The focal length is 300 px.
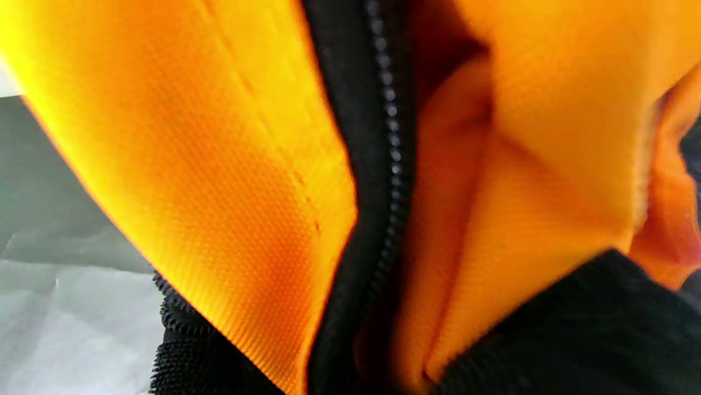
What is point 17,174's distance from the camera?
1.367 feet

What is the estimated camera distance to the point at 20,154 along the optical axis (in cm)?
42.0

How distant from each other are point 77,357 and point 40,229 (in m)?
0.21

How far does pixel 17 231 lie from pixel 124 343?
0.768ft

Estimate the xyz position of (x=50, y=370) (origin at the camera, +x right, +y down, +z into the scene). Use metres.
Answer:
(-0.442, 0.255, 0.440)

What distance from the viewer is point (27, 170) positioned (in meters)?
0.42

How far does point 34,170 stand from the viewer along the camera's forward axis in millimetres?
428

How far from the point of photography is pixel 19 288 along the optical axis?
0.41 metres

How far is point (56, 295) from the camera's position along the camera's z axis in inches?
17.21

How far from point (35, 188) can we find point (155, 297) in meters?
0.24

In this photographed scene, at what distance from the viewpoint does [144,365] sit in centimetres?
53.1

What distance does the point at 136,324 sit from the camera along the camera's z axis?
0.51m

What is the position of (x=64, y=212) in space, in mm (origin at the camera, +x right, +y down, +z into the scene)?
(-420, 17, 444)

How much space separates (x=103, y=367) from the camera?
0.48 meters

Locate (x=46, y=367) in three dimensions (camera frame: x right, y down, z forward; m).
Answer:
(-0.446, 0.250, 0.437)

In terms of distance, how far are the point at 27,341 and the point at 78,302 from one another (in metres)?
0.07

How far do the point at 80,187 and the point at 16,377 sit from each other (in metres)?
0.28
